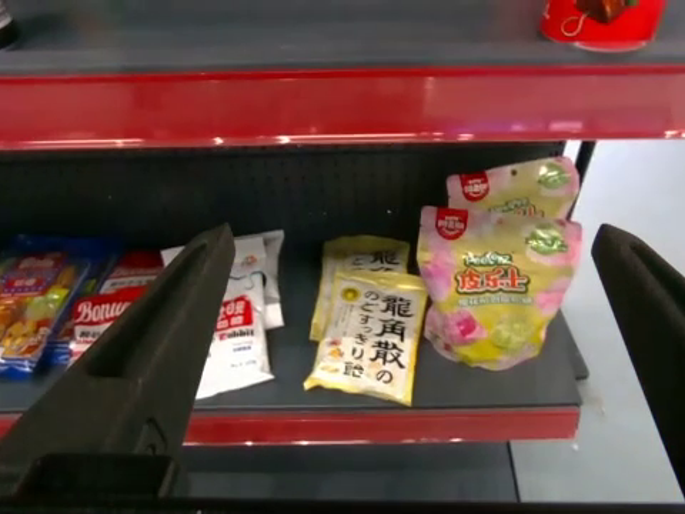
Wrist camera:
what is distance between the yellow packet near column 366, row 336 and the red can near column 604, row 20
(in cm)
44
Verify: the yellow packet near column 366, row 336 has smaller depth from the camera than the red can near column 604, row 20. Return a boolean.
false
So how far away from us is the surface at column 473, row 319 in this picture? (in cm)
54
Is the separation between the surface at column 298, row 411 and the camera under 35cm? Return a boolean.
false
